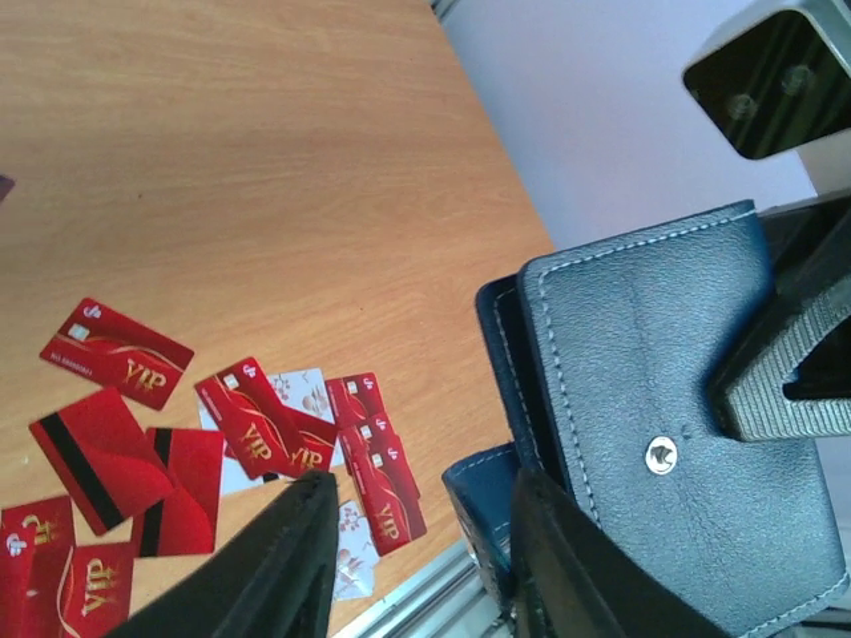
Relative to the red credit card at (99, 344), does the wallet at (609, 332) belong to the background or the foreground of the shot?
The foreground.
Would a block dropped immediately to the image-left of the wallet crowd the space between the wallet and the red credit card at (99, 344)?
Yes.
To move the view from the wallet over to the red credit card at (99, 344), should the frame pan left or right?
Left.
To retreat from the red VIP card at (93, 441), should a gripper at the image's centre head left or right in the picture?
Right.
